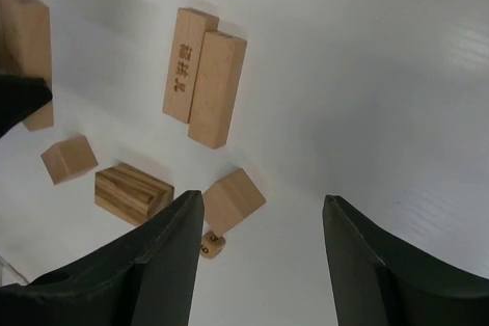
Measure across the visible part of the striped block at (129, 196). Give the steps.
Real size ≈ 4.0 cm
Endpoints: (119, 217), (141, 172)
Size in the image = √((141 − 119)² + (217 − 172)²) = 50 px
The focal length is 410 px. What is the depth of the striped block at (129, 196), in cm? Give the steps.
Depth = focal length × real size ÷ size in the image = 410 × 4.0 ÷ 50 = 32.8 cm
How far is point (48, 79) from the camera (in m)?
0.233
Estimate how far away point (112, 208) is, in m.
0.328
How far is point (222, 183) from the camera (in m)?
0.268
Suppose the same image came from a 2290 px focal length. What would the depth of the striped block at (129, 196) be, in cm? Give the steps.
Depth = focal length × real size ÷ size in the image = 2290 × 4.0 ÷ 50 = 183.2 cm
